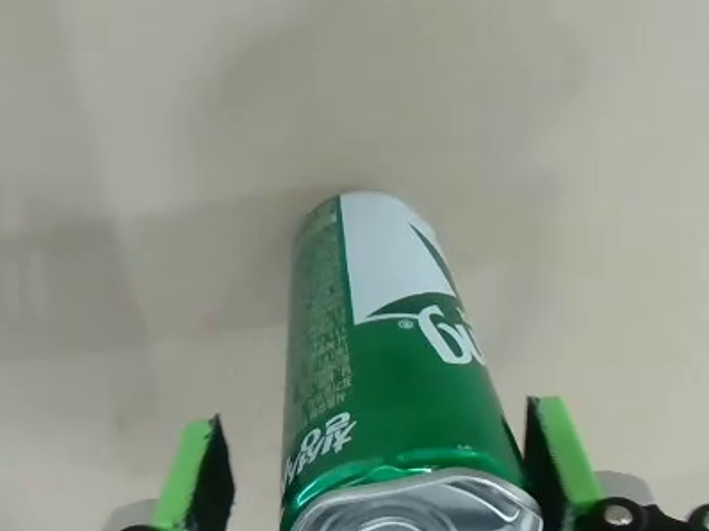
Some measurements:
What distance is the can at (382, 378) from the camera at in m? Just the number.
0.12
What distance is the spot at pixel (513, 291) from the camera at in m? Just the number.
0.25
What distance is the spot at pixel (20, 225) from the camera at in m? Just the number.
0.22
